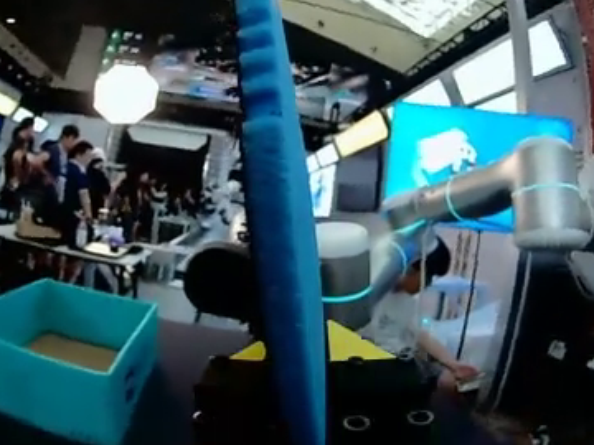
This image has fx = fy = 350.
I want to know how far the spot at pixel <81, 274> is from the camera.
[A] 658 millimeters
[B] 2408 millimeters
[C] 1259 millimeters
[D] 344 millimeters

B

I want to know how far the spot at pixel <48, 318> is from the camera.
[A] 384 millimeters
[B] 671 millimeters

B

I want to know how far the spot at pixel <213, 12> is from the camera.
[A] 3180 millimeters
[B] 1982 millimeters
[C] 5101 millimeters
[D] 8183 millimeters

C

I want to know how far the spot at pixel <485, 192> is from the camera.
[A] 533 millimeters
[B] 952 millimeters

A

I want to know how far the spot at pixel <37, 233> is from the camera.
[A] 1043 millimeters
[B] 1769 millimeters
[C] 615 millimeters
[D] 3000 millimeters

B

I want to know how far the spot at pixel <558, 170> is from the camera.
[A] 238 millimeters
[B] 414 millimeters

B

